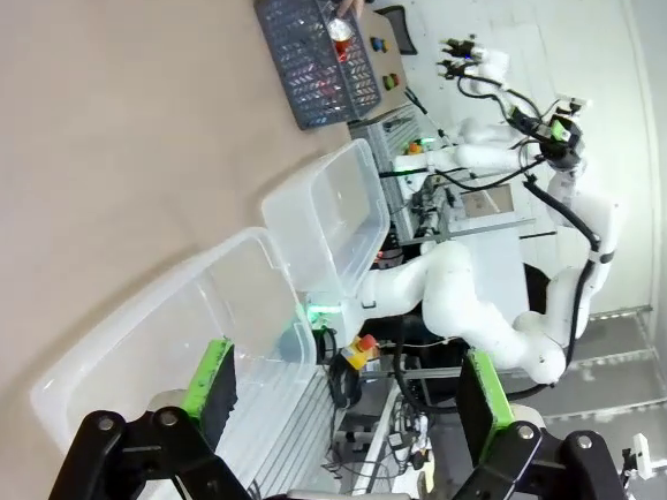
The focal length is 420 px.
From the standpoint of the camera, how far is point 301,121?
79.7 centimetres

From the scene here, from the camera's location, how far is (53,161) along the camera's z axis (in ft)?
1.10

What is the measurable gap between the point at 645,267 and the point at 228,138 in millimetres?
3916

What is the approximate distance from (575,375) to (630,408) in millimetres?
654

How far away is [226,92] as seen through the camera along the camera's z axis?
603 millimetres

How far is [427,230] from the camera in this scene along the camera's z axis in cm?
230.6

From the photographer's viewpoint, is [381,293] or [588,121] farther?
[588,121]

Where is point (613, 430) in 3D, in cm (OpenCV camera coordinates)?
(234.3, 149.8, 270.5)

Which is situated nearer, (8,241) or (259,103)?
(8,241)

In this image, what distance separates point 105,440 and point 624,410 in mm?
3971

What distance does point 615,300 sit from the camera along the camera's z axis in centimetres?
331.0

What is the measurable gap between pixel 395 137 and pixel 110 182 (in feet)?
6.40

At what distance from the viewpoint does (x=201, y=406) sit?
101 mm

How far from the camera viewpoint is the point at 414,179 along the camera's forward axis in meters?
2.13

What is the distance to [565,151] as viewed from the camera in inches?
26.73

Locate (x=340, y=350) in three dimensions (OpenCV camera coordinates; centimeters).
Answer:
(1.8, 26.3, 107.2)
